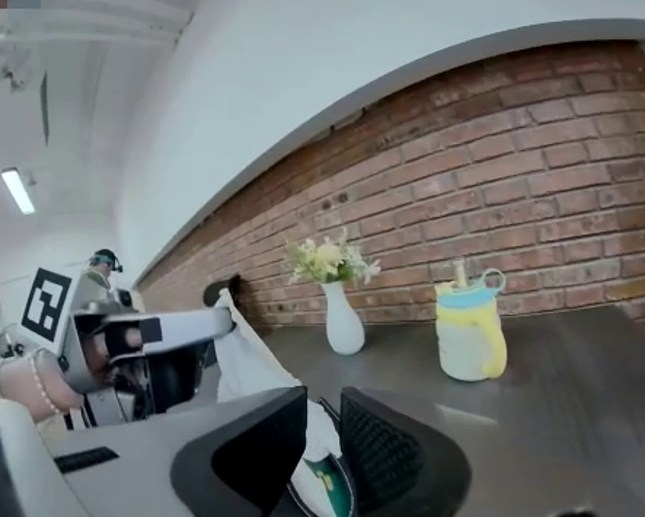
[request] Which is closer: the point at (249, 201), the white vase @ (342, 322)?
[reply] The white vase @ (342, 322)
[request] Checking: how far is the yellow cup @ (468, 331) from my camera right now?
[reply] 30.7 centimetres
[request] Tell me the distance from the viewpoint to the thin white paper tissue @ (246, 361).
[reply] 16.1 centimetres
